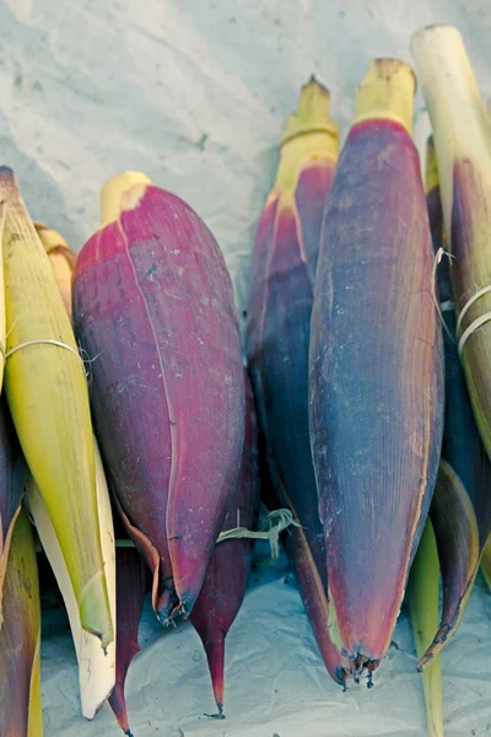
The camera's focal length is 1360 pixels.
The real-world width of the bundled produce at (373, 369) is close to 5.4cm.
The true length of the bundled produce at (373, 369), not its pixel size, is 25.0cm.
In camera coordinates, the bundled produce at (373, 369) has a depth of 55.5cm.
